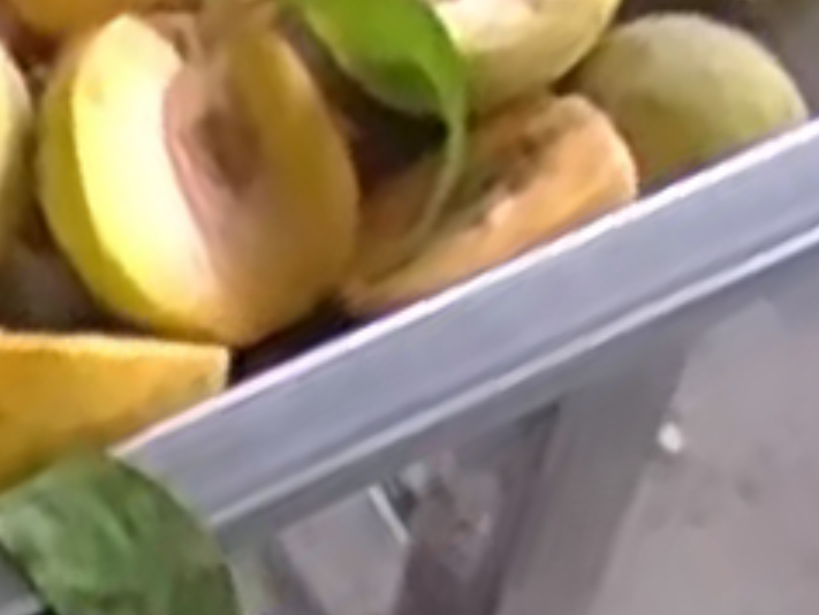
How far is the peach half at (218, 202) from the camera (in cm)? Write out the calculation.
Edges: (230, 23), (230, 348)
Physical span: about 6.2 cm
Span in the image = 348 - 23 = 325 px
Focal length: about 2510 px
Depth = focal length * physical span / span in the image = 2510 * 6.2 / 325 = 47.9 cm
